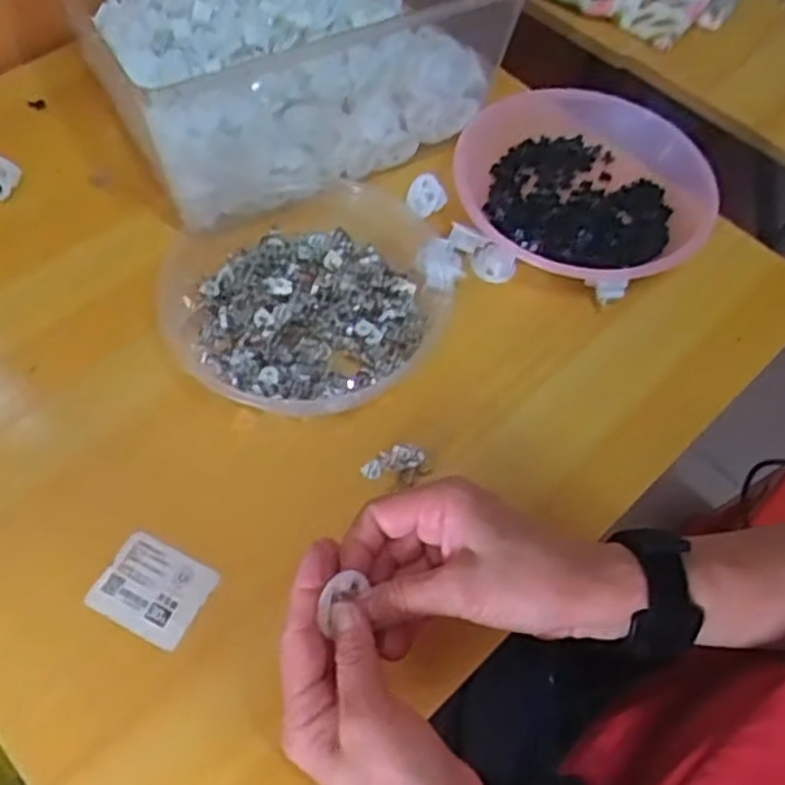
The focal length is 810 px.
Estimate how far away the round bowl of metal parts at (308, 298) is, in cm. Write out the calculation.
Endpoints: (157, 294), (454, 294)
Actual span ~ 20.2 cm
Span in the image = 454 - 157 = 297 px
Distance from the camera = focal length * actual span / span in the image = 810 * 20.2 / 297 = 55.1 cm
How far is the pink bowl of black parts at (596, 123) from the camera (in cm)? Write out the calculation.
Endpoints: (455, 188), (718, 188)
Actual span ~ 20.2 cm
Span in the image = 718 - 455 = 263 px
Distance from the camera = focal length * actual span / span in the image = 810 * 20.2 / 263 = 62.2 cm
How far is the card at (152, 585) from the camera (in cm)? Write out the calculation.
Endpoints: (108, 566), (195, 617)
Actual span ~ 5.7 cm
Span in the image = sqrt((195 - 108)**2 + (617 - 566)**2) = 101 px
Distance from the camera = focal length * actual span / span in the image = 810 * 5.7 / 101 = 45.7 cm
